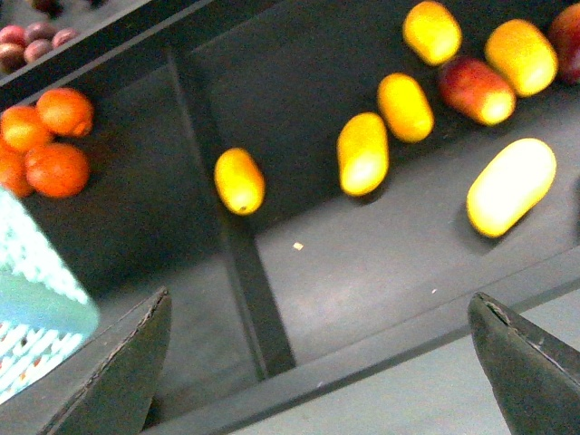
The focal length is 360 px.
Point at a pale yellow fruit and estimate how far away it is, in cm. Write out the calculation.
Pixel: (511, 185)
Edges: (471, 224), (549, 147)
Size in pixels = sqrt((549 - 471)^2 + (224 - 147)^2) = 110 px
Real size ≈ 11.8 cm
Distance = focal length * real size / size in pixels = 360 * 11.8 / 110 = 38.6 cm
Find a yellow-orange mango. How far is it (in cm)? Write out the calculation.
Pixel: (239, 181)
Edges: (217, 194), (259, 170)
Size in pixels = sqrt((259 - 217)^2 + (194 - 170)^2) = 48 px
Real size ≈ 7.1 cm
Distance = focal length * real size / size in pixels = 360 * 7.1 / 48 = 53.2 cm
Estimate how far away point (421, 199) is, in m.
0.459
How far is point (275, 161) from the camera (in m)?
0.563
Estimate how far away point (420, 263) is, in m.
0.429
